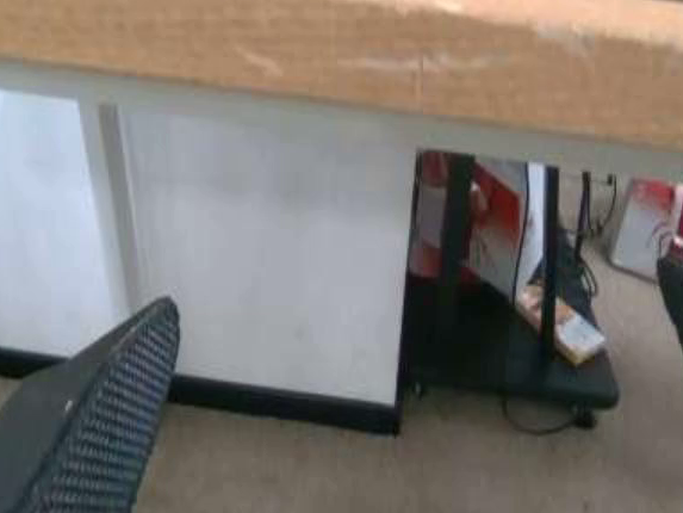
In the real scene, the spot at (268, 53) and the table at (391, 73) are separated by 1.2 inches, point to point.
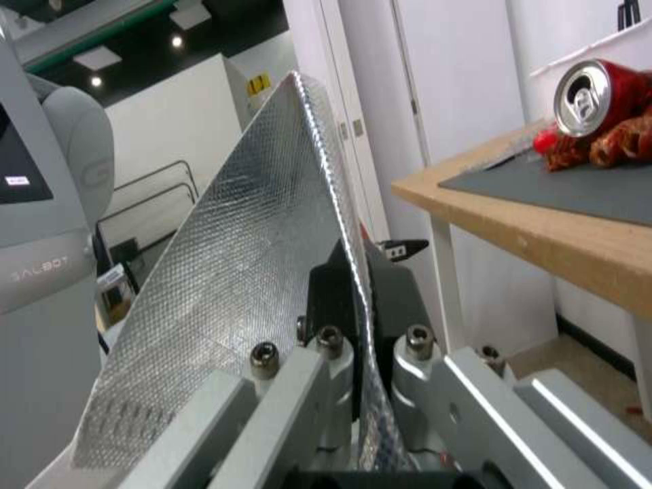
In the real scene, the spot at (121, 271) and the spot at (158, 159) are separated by 40.6 inches, point to point.
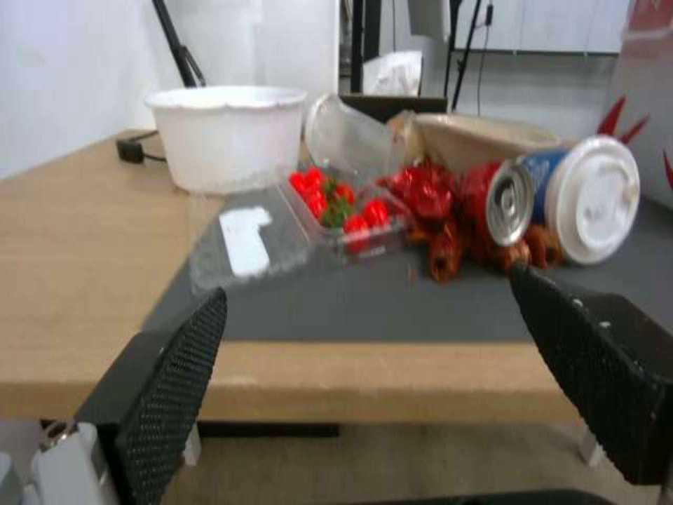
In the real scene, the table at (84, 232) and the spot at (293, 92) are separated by 13.1 inches, point to point.
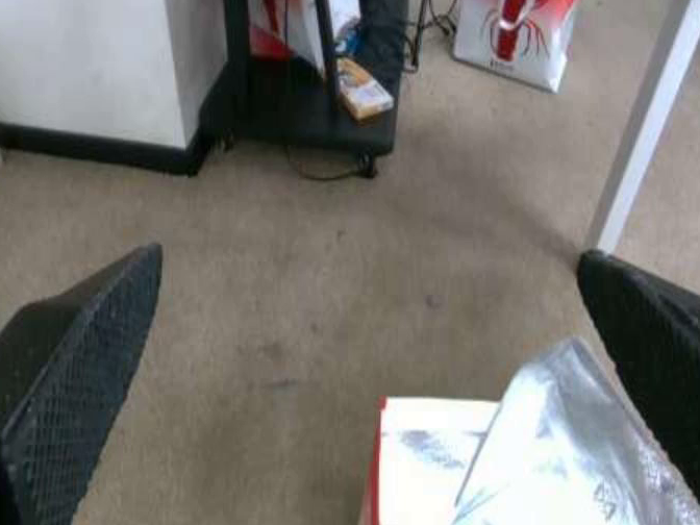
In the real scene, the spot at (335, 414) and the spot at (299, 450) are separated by 2.7 inches, point to point.
